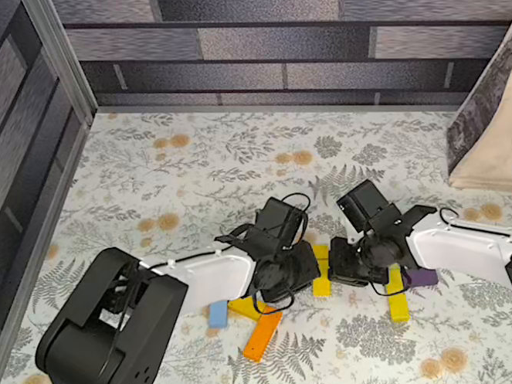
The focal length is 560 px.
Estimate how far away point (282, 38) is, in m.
1.137
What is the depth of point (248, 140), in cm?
118.6
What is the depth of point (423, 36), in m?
1.135
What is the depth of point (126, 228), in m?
1.043
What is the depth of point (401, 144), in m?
1.178
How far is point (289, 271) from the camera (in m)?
0.843
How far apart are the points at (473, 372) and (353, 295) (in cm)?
22.7
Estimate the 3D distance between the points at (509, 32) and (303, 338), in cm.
62.5
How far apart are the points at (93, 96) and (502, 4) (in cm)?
89.2
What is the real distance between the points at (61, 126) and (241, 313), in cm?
59.3
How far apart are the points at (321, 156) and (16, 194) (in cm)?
57.0
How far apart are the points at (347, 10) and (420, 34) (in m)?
0.160
